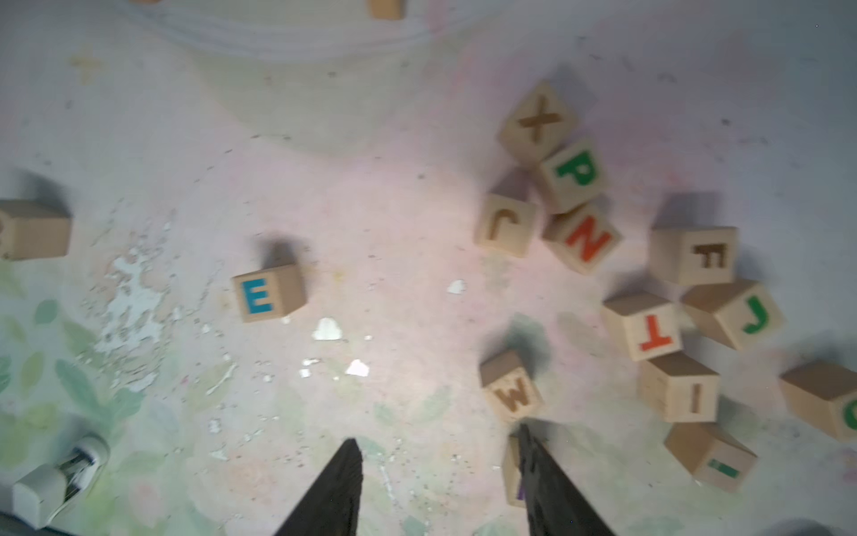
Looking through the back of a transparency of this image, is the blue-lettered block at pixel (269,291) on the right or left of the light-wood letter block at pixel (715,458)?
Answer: right
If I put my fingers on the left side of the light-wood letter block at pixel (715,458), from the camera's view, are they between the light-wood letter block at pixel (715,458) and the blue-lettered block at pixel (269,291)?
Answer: yes
